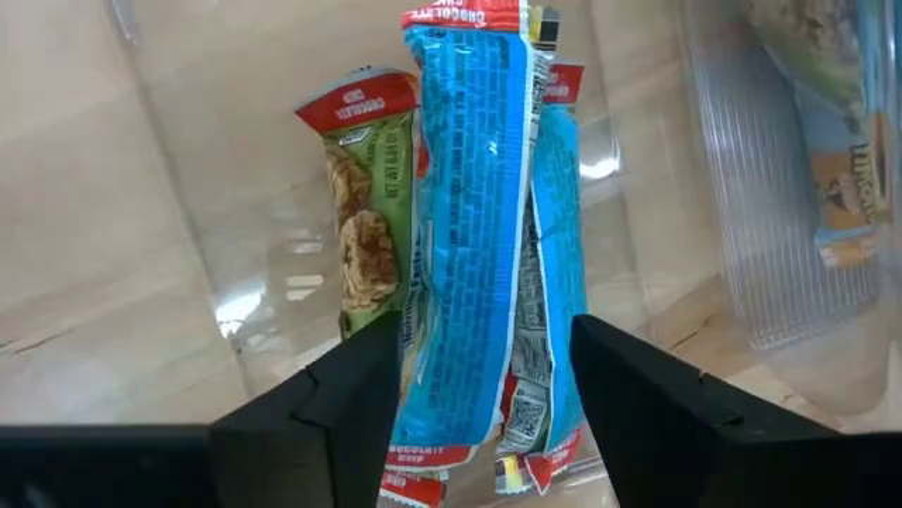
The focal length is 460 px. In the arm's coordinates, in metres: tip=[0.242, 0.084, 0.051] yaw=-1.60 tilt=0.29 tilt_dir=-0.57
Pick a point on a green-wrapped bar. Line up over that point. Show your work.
Green-wrapped bar: pixel (362, 212)
Spot straight below the gripper: (488, 328)
Gap right in the picture: about -0.033 m
Gap up in the picture: about 0.030 m
Picture right, in the arm's axes = (cos(yaw), sin(yaw)) = (cos(-1.60), sin(-1.60)) = (-0.029, -1.000)
Picture up, in the arm's axes = (-sin(yaw), cos(yaw)) = (1.000, -0.029)
Move = gap right * picture right + gap up * picture up = -0.033 * (-0.029, -1.000) + 0.030 * (1.000, -0.029) = (0.031, 0.032) m
Goal = tip + move = (0.242, 0.084) + (0.031, 0.032) = (0.273, 0.116) m
Length of the move = sqrt(0.031^2 + 0.032^2) = 0.045 m
Lined up before the move (within 0.02 m)? 0.045 >= 0.02, so no
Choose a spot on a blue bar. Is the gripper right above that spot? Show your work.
Blue bar: pixel (472, 240)
Spot straight below the gripper: (488, 328)
Gap right in the picture: about -0.005 m
Gap up in the picture: about 0.024 m
Picture right, in the arm's axes = (cos(yaw), sin(yaw)) = (cos(-1.60), sin(-1.60)) = (-0.029, -1.000)
Picture up, in the arm's axes = (-sin(yaw), cos(yaw)) = (1.000, -0.029)
Move = gap right * picture right + gap up * picture up = -0.005 * (-0.029, -1.000) + 0.024 * (1.000, -0.029) = (0.024, 0.004) m
Goal = tip + move = (0.242, 0.084) + (0.024, 0.004) = (0.266, 0.088) m
Length of the move = sqrt(0.024^2 + 0.004^2) = 0.024 m
Lined up (within 0.02 m)? 0.024 >= 0.02, so no
